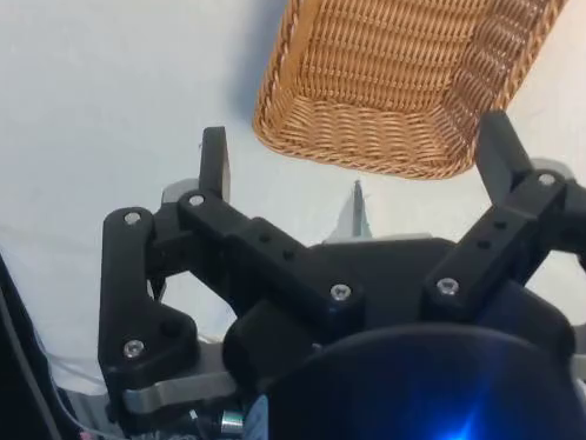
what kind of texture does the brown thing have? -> it has a woven texture, with strands crossing over and under each other.
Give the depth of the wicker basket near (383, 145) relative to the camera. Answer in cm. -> Approximately 61.8 centimeters.
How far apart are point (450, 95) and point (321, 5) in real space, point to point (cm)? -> Approximately 14.3 centimeters.
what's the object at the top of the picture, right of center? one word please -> basket
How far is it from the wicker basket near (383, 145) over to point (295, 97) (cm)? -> Approximately 8.5 centimeters.
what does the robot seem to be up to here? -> it seems to be reaching toward a container with its gripper open.
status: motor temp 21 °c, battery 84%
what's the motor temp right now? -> 21 °c
